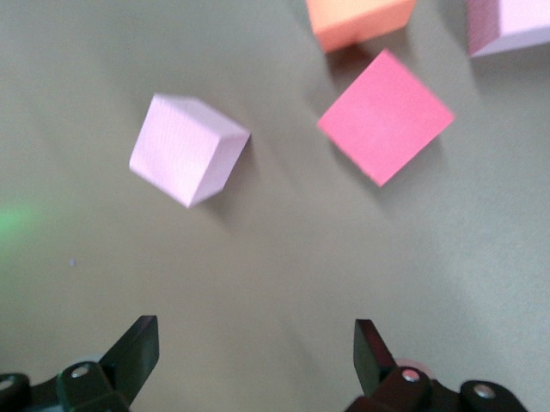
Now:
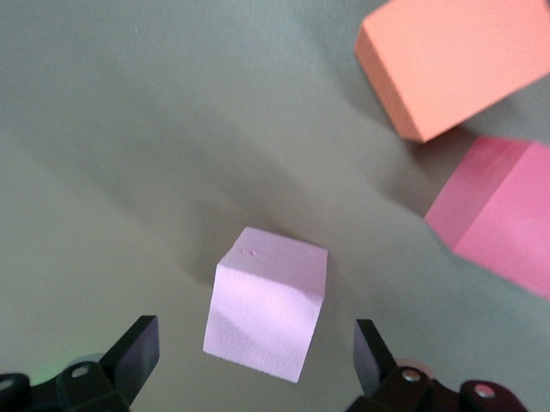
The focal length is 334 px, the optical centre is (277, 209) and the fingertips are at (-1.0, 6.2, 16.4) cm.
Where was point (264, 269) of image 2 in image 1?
[188, 110]
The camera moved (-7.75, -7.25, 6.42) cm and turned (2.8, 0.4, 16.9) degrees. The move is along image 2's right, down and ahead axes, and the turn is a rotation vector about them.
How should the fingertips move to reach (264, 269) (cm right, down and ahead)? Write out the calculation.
In image 1: (188, 110)
Lens distortion: small
With the camera's turn undone = (188, 110) rotated by (-2.8, -0.4, -16.9) degrees = (164, 157)
Shift in y = 157 - 269 = -112 px
Pixels from centre = 157 - 209 = -52 px
Depth = (focal length · move down - pixels from centre · move ahead) / shift = (334 · (-7.25) - (-52) · 6.42) / (-112) = (-2421.5 - (-333.84)) / (-112) = -2087.66 / (-112) = 18.6 cm
Right of the camera = (x - centre x) · depth / focal length = (264 - 277) · 18.6 / 334 = -0.7 cm
Down from the camera = (y - centre y) · depth / focal length = (269 - 209) · 18.6 / 334 = 3.3 cm
Offset = (right, down, depth) - fingertips = (-0.7, 3.3, 18.6) - (-1.0, 6.2, 16.4) = (0.3, -2.9, 2.2) cm
Is that point where the fingertips would close? no
